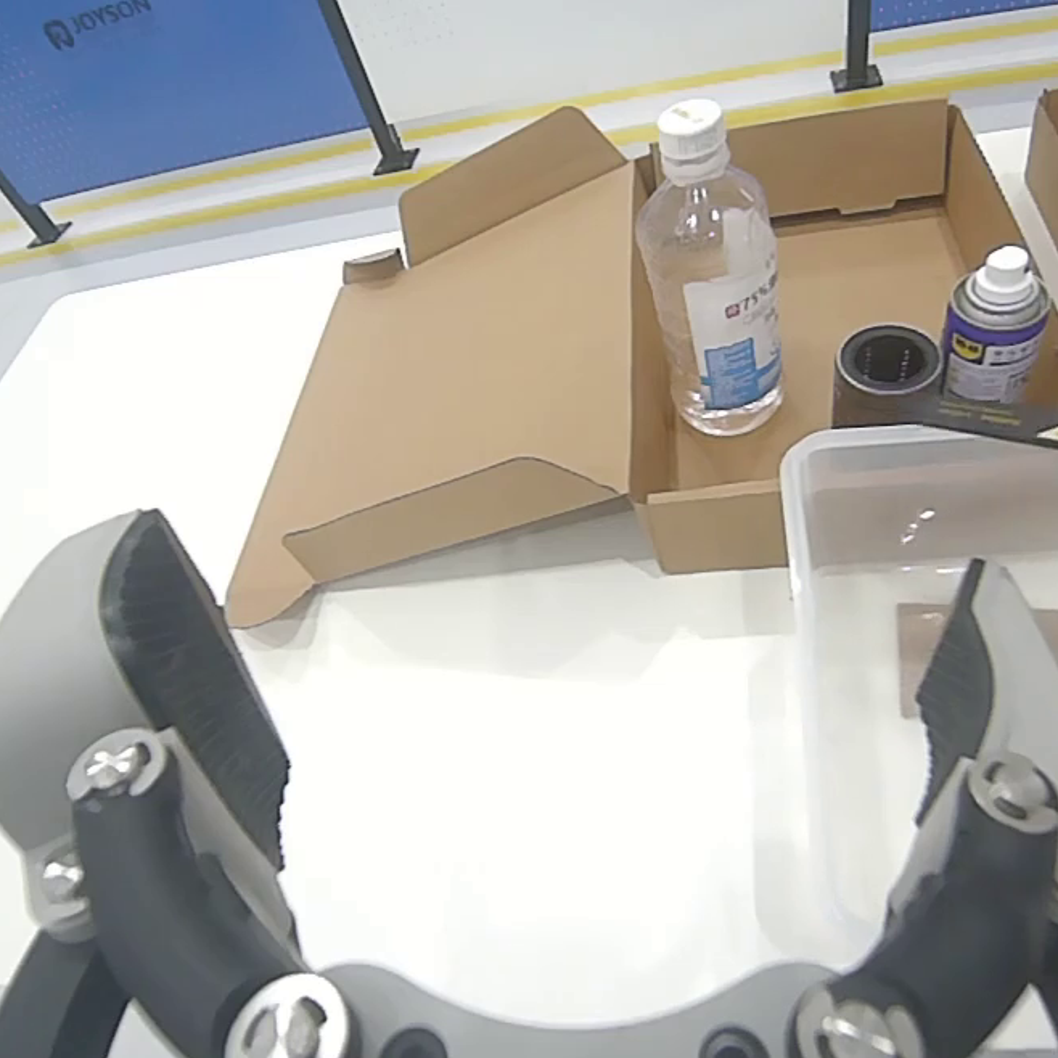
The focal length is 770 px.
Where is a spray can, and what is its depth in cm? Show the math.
Location: (999, 309)
Edges: (947, 311), (1042, 336)
Size in the image = sqrt((1042 - 947)^2 + (336 - 311)^2) = 98 px
Real size: about 4.3 cm
Depth = focal length * real size / size in the image = 770 * 4.3 / 98 = 33.8 cm
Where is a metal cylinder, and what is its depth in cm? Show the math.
Location: (885, 380)
Edges: (835, 375), (941, 375)
Size in the image = 941 - 835 = 106 px
Real size: about 4.9 cm
Depth = focal length * real size / size in the image = 770 * 4.9 / 106 = 35.6 cm
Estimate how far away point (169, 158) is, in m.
2.742
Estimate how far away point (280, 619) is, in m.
0.460
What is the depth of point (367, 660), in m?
0.430
